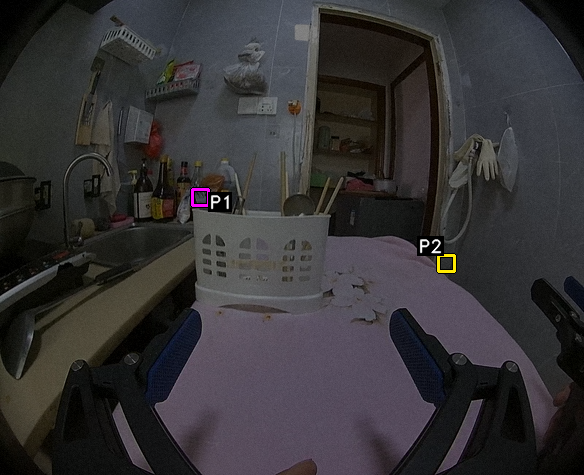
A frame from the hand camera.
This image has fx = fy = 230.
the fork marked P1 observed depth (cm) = 31.2
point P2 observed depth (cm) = 100.3
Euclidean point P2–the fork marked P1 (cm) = 120.2
